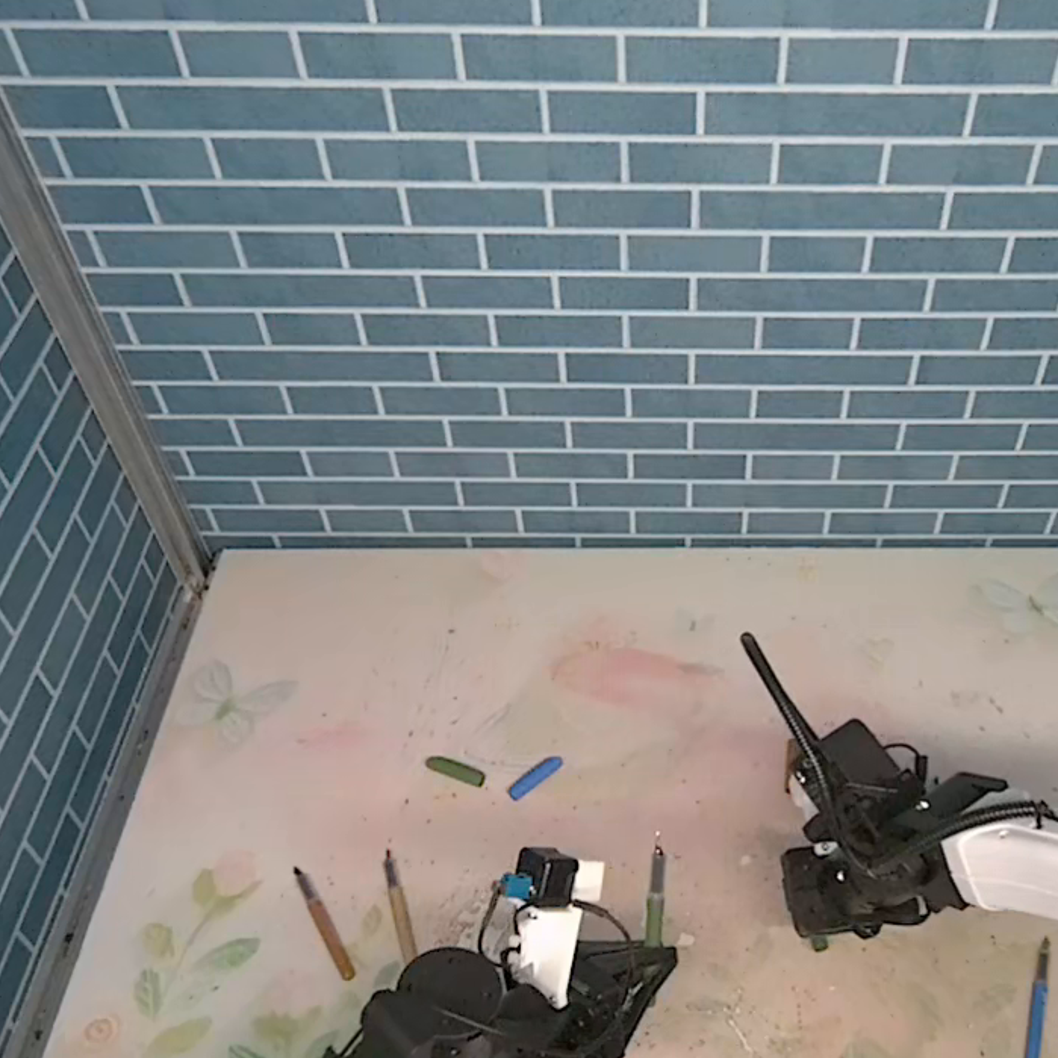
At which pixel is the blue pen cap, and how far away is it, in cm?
(541, 772), 105.1 cm
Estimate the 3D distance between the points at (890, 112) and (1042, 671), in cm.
55.6
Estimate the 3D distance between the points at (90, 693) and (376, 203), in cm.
53.5
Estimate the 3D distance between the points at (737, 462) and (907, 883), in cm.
59.7
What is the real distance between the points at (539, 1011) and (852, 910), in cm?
26.3
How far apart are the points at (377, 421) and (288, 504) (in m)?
0.167
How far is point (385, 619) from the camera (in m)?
1.198
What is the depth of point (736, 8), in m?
0.832
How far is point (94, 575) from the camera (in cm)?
108.1
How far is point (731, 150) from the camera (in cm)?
91.8
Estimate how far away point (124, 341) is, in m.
1.057
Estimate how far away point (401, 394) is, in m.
1.107
